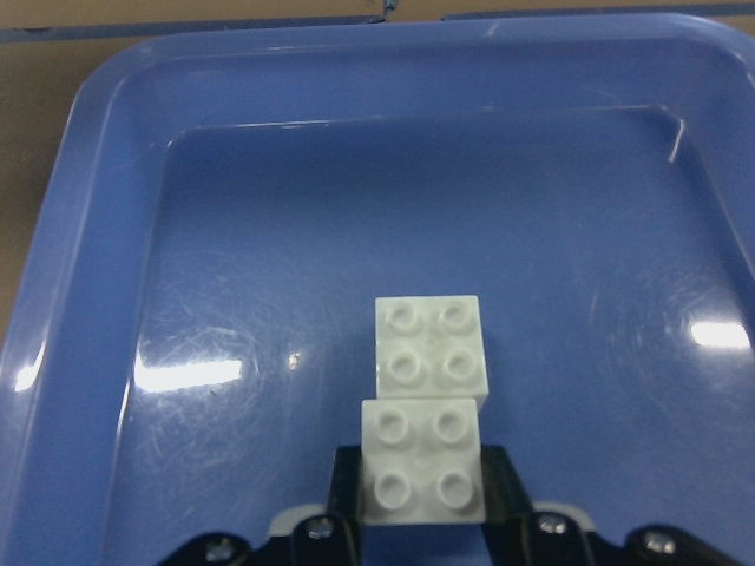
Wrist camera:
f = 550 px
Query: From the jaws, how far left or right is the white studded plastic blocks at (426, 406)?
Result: Right by 0.001 m.
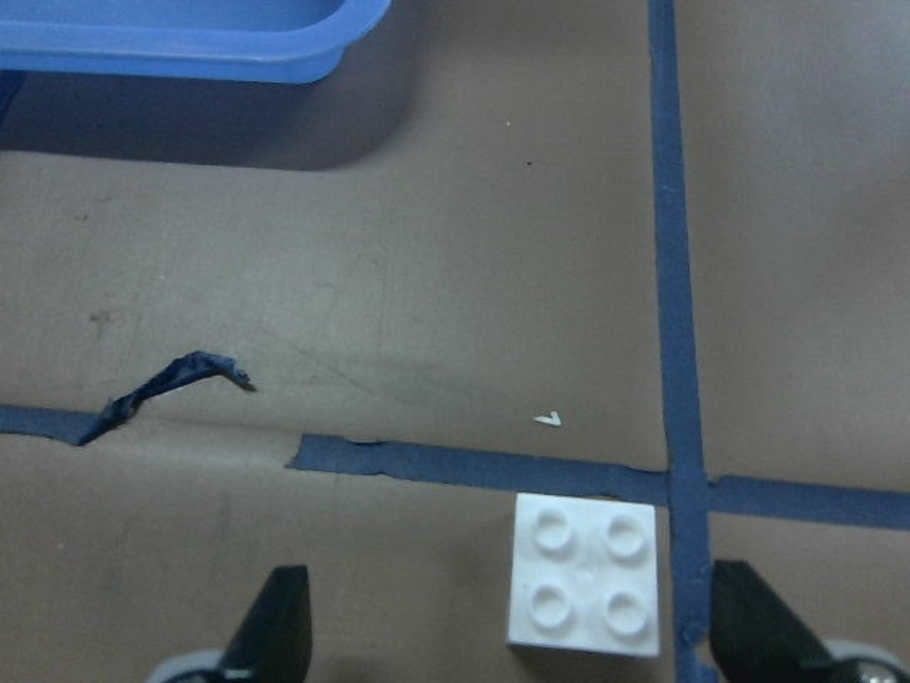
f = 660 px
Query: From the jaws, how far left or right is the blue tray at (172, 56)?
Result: Left by 0.100 m.
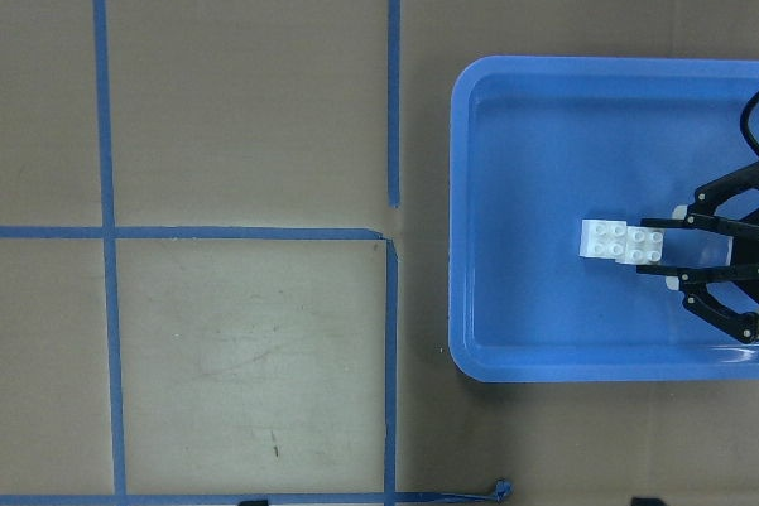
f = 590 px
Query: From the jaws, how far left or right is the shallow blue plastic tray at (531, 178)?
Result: Right by 0.091 m.
